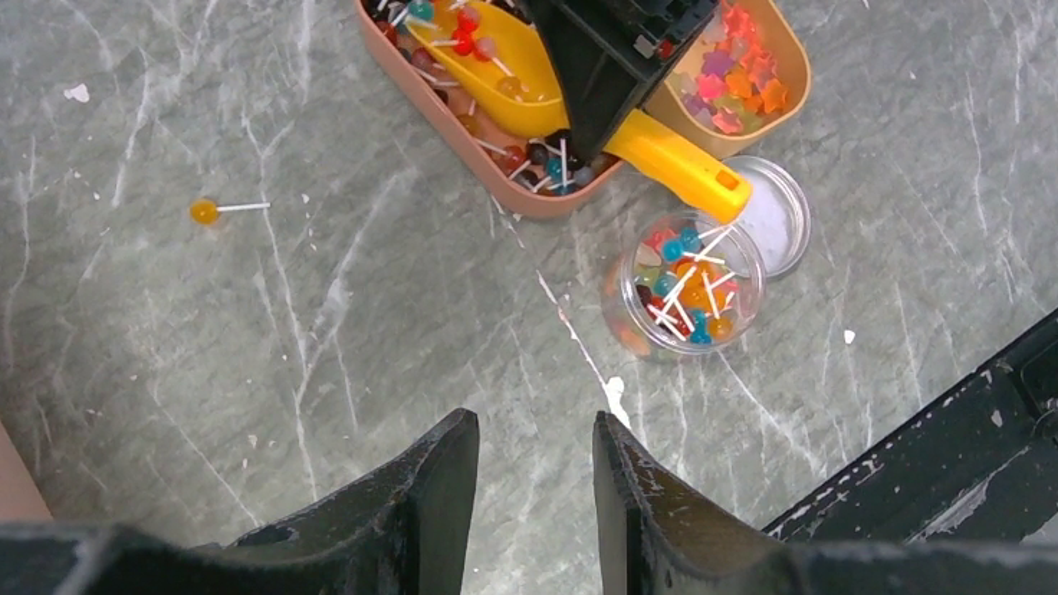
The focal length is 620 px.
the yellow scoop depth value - 334mm
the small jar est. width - 106mm
